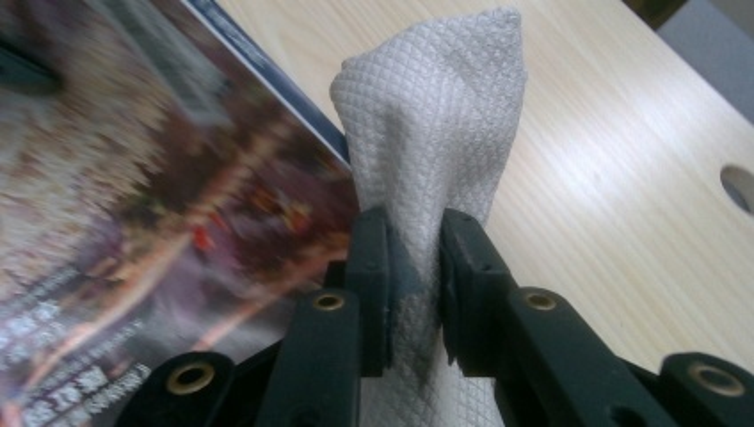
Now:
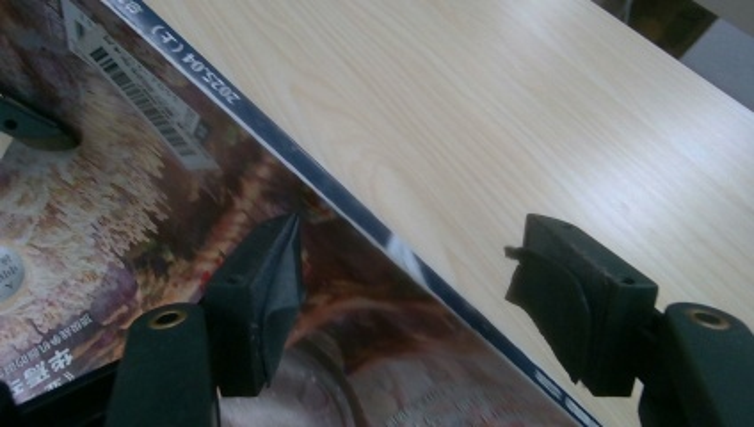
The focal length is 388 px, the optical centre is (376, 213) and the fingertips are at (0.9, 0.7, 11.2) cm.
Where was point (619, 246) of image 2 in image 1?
[589, 214]
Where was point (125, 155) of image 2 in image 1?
[119, 105]
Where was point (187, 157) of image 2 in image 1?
[196, 112]
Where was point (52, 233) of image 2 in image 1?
[27, 183]
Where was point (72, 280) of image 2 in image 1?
[52, 231]
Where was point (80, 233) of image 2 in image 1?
[60, 184]
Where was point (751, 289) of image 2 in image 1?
[696, 257]
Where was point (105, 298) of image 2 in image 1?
[91, 250]
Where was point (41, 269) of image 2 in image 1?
[17, 220]
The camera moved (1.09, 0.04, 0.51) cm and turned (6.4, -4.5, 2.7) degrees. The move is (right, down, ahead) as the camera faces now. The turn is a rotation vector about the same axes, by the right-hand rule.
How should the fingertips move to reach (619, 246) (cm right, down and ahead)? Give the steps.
Same point in image 1: (589, 214)
Lens distortion: small, but the point shifts too little to triangulate reliably
Estimated depth ≈ 23.9 cm
Right of the camera = (x − centre x) × depth ÷ focal length = (619 − 376) × 23.9 ÷ 388 = 15.0 cm
Down from the camera = (y − centre y) × depth ÷ focal length = (246 − 213) × 23.9 ÷ 388 = 2.0 cm
From the fingertips = (right, down, depth) − fingertips = (15.0, 2.0, 23.9) − (0.9, 0.7, 11.2) = (14.1, 1.3, 12.7) cm
Between the fingers? no
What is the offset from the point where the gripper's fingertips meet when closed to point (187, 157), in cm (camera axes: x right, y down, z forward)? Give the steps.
Same point in image 1: (196, 112)
Lens distortion: small
With the camera's turn undone = (196, 112) rotated by (-6.4, 4.5, -2.7) degrees = (232, 167)
Disparity in x = 232 − 187 = 45 px
Pixels from centre = 232 − 376 = -144 px
Depth = (focal length × move right − pixels from centre × move ahead) ÷ disparity = (388 × 1.09 − (-144) × 0.51) ÷ 45 = (422.92 − (-73.44)) ÷ 45 = 496.36 ÷ 45 = 11.0 cm
Right of the camera = (x − centre x) × depth ÷ focal length = (187 − 376) × 11.0 ÷ 388 = -5.4 cm
Down from the camera = (y − centre y) × depth ÷ focal length = (157 − 213) × 11.0 ÷ 388 = -1.6 cm
From the fingertips = (right, down, depth) − fingertips = (-5.4, -1.6, 11.0) − (0.9, 0.7, 11.2) = (-6.3, -2.3, -0.2) cm
Between the fingers? no
